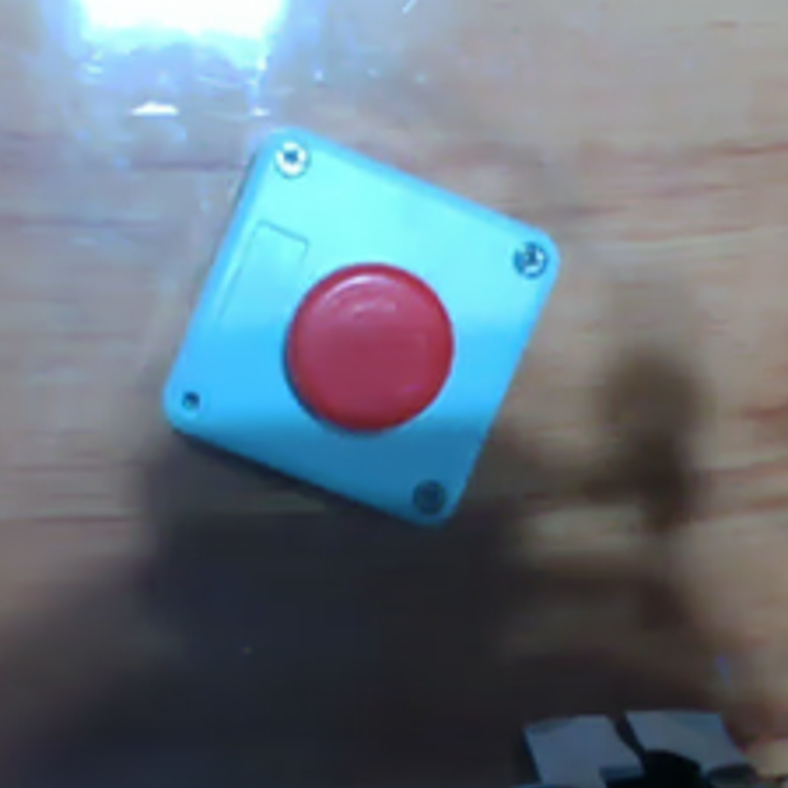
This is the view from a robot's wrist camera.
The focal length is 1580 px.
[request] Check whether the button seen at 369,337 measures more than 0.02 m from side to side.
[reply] Yes
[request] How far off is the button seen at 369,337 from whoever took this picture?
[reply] 331 mm.
